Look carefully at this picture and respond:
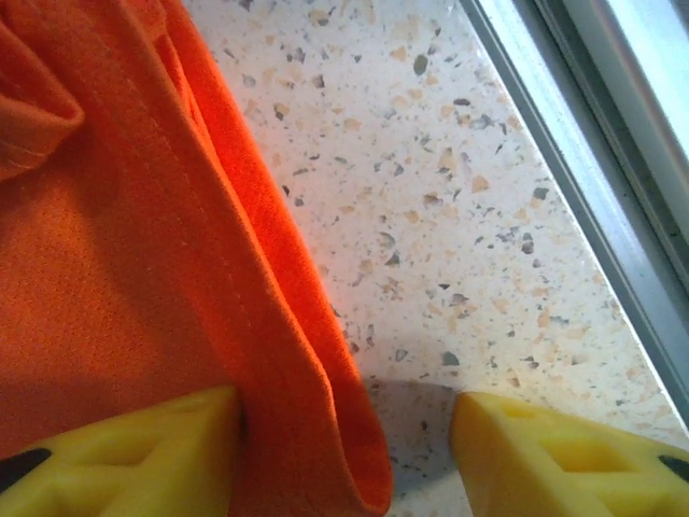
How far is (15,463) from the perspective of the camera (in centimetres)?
6.1

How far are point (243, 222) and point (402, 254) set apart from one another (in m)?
0.031

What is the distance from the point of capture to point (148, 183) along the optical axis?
77 mm

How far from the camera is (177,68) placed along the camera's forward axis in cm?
7.6

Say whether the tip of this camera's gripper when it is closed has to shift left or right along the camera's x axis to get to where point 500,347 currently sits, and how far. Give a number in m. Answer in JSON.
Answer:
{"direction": "right", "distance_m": 0.031}

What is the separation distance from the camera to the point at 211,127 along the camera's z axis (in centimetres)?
8.0

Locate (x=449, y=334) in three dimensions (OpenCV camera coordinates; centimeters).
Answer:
(2.2, 1.6, 8.6)

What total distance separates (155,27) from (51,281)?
0.053 metres

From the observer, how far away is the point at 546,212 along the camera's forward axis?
0.079 metres

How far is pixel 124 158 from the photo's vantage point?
7.6 cm

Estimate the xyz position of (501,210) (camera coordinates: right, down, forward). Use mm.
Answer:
(30, -9, 80)

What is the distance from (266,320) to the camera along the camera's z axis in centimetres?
8.0

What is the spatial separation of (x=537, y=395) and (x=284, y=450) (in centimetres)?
5.4

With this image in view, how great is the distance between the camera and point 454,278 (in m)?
0.084

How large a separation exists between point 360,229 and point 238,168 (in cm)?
2.7

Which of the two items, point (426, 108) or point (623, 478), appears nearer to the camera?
point (623, 478)

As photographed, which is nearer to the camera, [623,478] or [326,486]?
[623,478]

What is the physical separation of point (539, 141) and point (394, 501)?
85mm

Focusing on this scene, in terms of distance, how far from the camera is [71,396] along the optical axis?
0.287 ft

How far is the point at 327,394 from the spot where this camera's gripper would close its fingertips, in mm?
15

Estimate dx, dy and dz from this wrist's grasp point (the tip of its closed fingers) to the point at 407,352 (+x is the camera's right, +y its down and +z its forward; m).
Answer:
(0.012, -0.014, -0.005)

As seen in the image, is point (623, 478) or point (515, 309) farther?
point (515, 309)

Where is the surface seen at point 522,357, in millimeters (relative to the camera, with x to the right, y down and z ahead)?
(36, 20, 85)

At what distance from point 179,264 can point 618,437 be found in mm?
83
